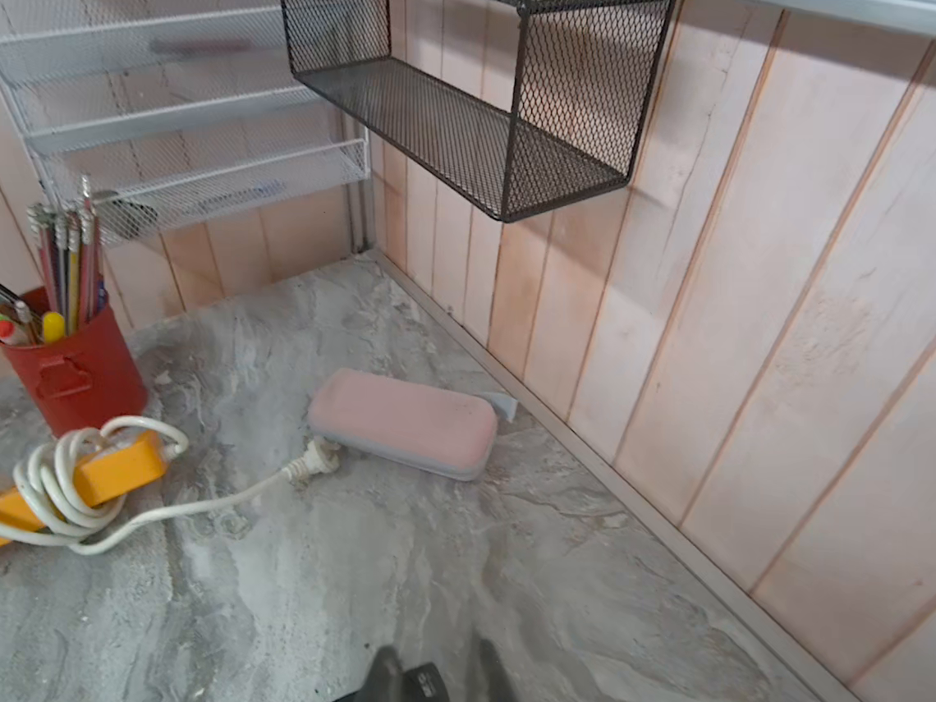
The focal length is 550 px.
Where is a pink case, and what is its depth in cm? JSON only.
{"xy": [430, 428], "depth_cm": 49.7}
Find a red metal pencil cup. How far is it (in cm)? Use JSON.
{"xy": [80, 377], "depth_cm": 48.6}
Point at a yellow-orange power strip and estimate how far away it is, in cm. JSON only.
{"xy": [118, 469], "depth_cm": 43.5}
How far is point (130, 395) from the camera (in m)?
0.53
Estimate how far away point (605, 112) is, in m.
0.38
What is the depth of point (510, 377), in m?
0.60
